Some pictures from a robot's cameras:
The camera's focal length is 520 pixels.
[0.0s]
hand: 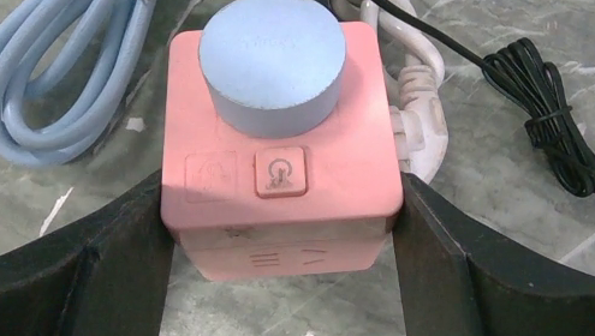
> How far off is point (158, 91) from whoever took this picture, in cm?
22.0
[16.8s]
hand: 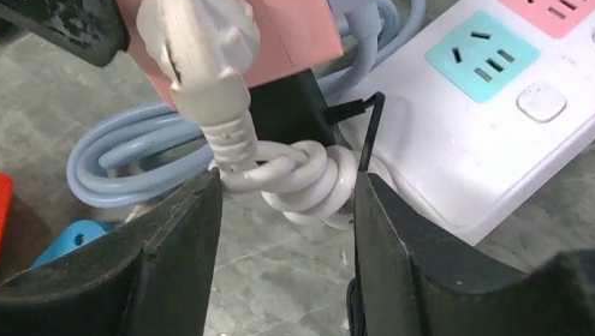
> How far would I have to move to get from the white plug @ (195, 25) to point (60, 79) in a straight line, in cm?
21.5
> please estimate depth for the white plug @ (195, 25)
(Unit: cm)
12.5
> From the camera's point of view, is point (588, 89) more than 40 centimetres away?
no
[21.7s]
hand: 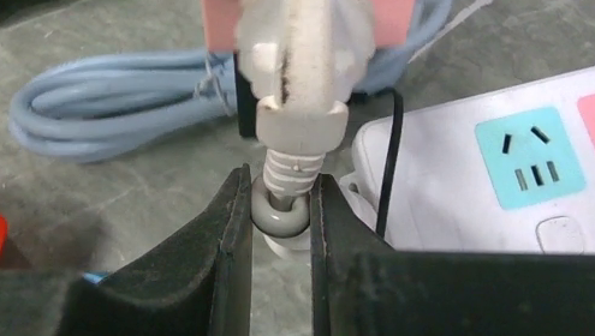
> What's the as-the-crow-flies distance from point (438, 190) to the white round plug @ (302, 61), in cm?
13.9
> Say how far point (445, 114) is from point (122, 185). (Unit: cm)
14.9
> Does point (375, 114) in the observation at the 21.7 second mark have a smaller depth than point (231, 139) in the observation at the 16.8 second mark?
no
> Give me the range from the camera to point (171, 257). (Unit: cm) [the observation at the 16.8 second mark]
10.0
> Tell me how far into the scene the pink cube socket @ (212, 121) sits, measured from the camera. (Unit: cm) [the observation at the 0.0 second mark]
13.5
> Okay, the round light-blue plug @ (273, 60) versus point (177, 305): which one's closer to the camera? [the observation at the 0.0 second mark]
round light-blue plug @ (273, 60)
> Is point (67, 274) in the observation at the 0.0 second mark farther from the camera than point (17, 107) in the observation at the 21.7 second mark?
no
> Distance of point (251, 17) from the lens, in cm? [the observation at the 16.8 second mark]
13.4
